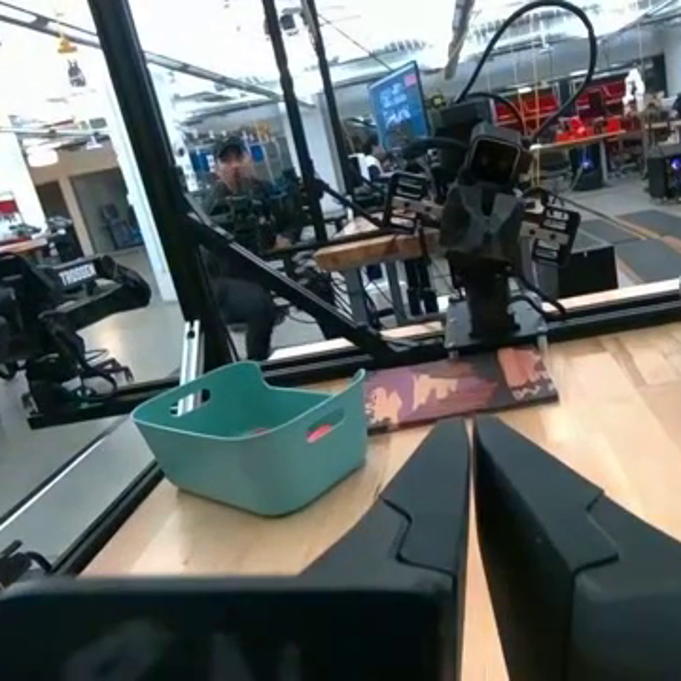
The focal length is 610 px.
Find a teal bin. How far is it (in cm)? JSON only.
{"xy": [267, 443], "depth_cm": 46.6}
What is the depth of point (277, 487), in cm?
47.7
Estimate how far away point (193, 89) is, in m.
4.558
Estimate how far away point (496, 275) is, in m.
0.740
